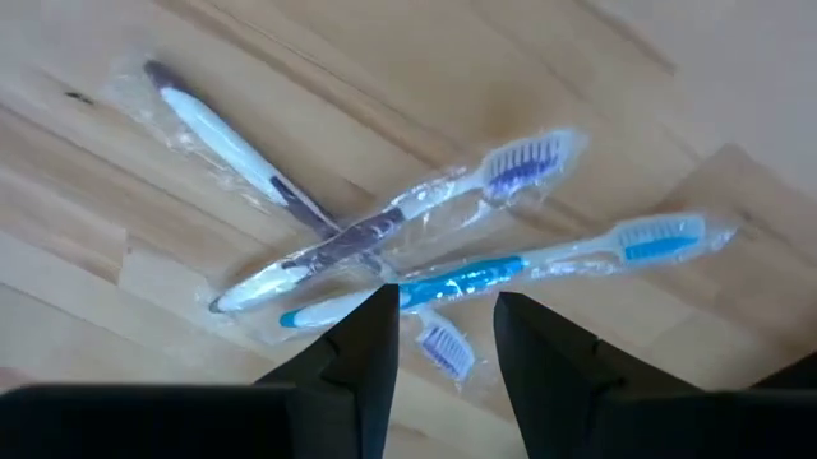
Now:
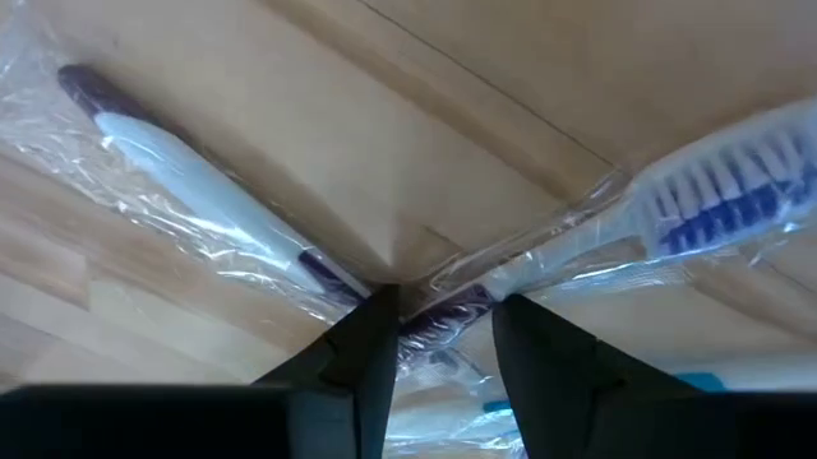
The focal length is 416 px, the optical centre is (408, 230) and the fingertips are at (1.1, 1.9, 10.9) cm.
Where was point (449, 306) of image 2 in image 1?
[372, 223]
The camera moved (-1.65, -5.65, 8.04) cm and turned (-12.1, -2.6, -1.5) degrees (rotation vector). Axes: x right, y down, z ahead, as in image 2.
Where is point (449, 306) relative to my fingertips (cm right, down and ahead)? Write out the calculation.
Match in image 1: (372, 223)
Lens distortion: small
With the camera's turn undone = (372, 223) rotated by (12.1, 2.6, 1.5) degrees = (392, 133)
Shift in y = 133 - 306 = -173 px
Pixels from centre = 133 - 230 = -97 px
Depth = (focal length * move down - pixels from centre * move ahead) / shift = (416 * (-5.65) - (-97) * 8.04) / (-173) = (-2350.4 - (-779.88)) / (-173) = -1570.52 / (-173) = 9.1 cm
Right of the camera = (x - centre x) * depth / focal length = (449 - 408) * 9.1 / 416 = 0.9 cm
Down from the camera = (y - centre y) * depth / focal length = (306 - 230) * 9.1 / 416 = 1.7 cm
From the fingertips = (right, down, depth) - fingertips = (0.9, 1.7, 9.1) - (1.1, 1.9, 10.9) = (-0.2, -0.2, -1.8) cm
Between the fingers? yes
